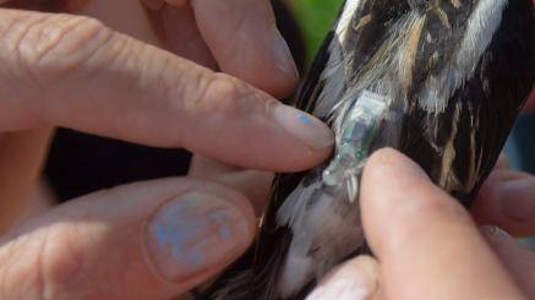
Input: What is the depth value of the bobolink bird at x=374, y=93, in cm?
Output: 23.1
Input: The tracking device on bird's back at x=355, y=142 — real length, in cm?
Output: 1.9
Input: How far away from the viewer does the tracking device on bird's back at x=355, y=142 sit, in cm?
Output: 22.7
